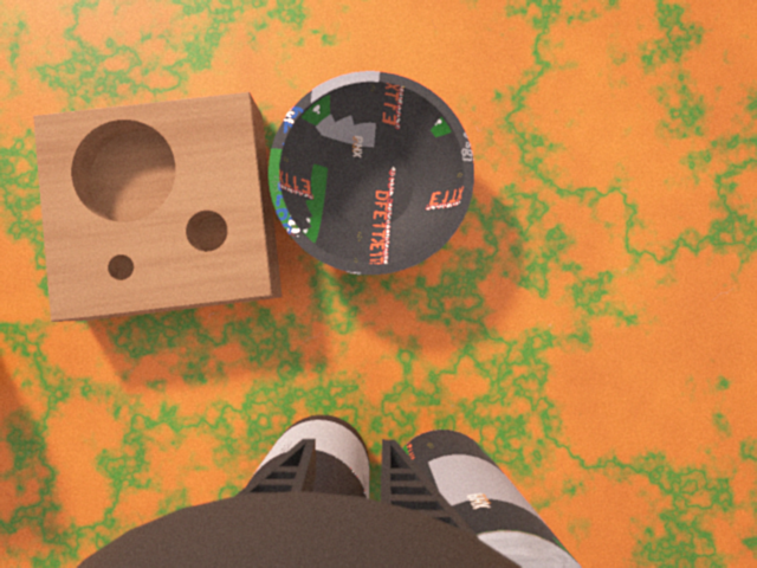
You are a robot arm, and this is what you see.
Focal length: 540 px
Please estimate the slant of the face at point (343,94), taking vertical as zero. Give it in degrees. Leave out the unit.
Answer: 23
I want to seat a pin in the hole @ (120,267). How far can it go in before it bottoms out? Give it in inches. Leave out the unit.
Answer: 0.4
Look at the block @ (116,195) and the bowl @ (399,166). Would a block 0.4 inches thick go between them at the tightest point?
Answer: No.
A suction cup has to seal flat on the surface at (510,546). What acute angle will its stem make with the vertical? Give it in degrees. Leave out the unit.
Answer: 45
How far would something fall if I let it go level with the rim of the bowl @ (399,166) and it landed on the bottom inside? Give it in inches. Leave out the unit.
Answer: 1.1
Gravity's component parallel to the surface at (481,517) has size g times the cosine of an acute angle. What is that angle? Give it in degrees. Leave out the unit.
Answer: 0
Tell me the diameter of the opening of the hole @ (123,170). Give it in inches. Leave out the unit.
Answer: 1.9
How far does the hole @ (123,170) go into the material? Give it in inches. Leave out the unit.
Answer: 0.7
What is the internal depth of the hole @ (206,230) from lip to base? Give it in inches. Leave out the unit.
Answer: 0.6
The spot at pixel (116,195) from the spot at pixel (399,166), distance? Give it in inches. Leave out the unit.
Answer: 5.5
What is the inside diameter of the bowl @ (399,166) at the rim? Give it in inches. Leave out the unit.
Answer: 3.3
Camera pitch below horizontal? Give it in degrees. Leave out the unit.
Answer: 87
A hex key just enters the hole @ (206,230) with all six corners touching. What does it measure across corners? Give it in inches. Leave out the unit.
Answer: 0.8
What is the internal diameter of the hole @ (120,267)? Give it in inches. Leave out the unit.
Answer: 0.5
